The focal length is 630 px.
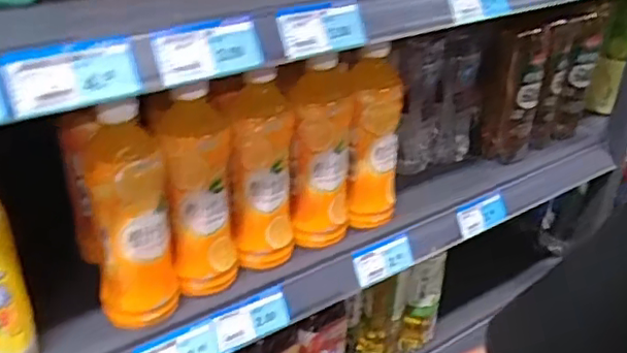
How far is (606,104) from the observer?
101.6 centimetres

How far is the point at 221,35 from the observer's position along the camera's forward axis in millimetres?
458

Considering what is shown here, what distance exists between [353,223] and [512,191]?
0.234 metres

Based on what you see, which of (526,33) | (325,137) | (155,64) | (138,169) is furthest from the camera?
(526,33)

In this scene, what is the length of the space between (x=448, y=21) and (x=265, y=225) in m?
0.259

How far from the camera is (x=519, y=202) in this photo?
0.813m

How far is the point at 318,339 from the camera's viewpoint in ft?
2.417

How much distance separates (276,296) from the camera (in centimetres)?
62.3

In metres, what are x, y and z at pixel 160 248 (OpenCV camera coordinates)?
(-0.131, 0.061, 0.538)

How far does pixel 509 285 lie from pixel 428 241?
0.363m

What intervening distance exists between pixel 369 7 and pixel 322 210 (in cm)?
22.3

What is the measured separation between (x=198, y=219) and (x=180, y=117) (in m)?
0.093

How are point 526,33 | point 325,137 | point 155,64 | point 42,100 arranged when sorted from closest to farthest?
point 42,100 < point 155,64 < point 325,137 < point 526,33

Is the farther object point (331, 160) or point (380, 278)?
point (380, 278)

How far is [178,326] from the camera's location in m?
0.573

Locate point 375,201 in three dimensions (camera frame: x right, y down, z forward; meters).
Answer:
(0.069, 0.028, 0.702)

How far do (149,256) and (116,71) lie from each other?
0.608 ft

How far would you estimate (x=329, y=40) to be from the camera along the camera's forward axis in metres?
0.506

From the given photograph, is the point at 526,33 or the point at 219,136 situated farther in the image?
the point at 526,33

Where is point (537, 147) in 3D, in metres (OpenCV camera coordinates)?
(0.315, -0.041, 0.886)

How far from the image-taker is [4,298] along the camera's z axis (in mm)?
476

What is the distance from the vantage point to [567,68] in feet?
2.749

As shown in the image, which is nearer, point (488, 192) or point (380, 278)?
point (380, 278)
